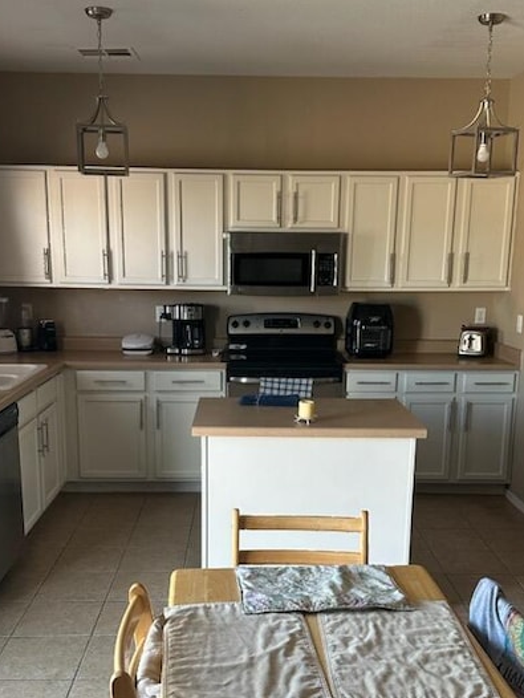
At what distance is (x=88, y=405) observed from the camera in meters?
5.04

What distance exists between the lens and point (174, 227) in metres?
5.21

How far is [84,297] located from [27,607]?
2.63m

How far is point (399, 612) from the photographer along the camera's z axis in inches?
72.0

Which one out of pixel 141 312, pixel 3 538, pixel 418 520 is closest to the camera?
pixel 3 538

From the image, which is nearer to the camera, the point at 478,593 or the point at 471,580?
the point at 478,593

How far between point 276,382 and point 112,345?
2.03 metres

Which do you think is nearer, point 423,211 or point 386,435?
point 386,435

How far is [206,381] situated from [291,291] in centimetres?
83

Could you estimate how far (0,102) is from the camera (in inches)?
213

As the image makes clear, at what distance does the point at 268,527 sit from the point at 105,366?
2.93 metres

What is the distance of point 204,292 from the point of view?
219 inches

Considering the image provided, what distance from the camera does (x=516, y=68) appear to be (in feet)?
16.9

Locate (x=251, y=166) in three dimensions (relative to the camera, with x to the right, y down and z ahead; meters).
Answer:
(-0.07, -1.25, 5.50)

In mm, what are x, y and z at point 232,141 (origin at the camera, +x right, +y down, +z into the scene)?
(-201, -1416, 5493)

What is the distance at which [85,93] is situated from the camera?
17.8 ft

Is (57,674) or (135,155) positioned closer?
(57,674)

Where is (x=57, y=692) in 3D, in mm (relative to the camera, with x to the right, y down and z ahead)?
(-751, 1259, 2764)

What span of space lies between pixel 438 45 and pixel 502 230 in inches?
51.2

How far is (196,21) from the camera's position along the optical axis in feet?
13.4

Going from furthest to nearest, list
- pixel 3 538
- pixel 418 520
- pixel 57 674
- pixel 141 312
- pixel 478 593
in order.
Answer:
pixel 141 312, pixel 418 520, pixel 3 538, pixel 57 674, pixel 478 593

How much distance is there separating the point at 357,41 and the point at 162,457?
2.75m

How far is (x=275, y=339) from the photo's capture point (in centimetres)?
537
